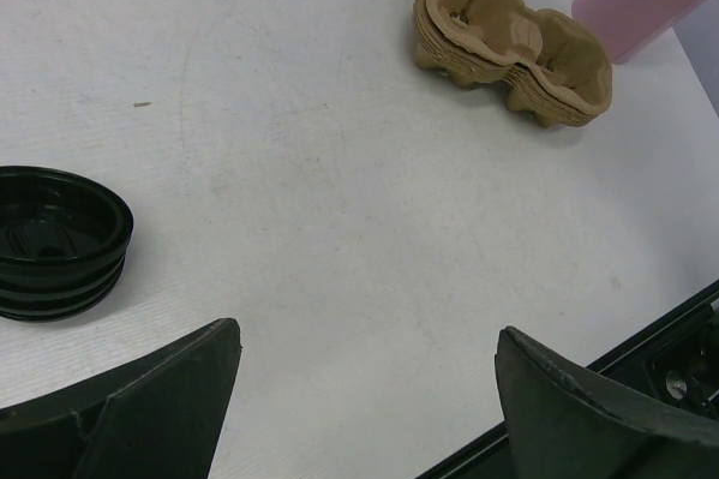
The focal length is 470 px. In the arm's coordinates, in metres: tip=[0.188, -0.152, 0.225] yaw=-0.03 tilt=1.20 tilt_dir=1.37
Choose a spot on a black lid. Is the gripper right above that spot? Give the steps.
Black lid: at (65, 226)
Where the gripper would land: (259, 377)
Gap right in the image ≈ -0.131 m
Gap up in the image ≈ 0.083 m
Image right, in the arm's axes = (cos(yaw), sin(yaw)) = (cos(-0.03), sin(-0.03)) = (1.000, -0.030)
Image up, in the arm's axes = (-sin(yaw), cos(yaw)) = (0.030, 1.000)
Move = gap right · image right + gap up · image up = -0.131 · (1.000, -0.030) + 0.083 · (0.030, 1.000) = (-0.129, 0.087) m
Goal = tip + move = (0.188, -0.152) + (-0.129, 0.087) = (0.059, -0.065) m
Distance to move = √((-0.129)² + 0.087²) = 0.156 m
Lined up (within 0.02 m)? 0.156 ≥ 0.02, so no
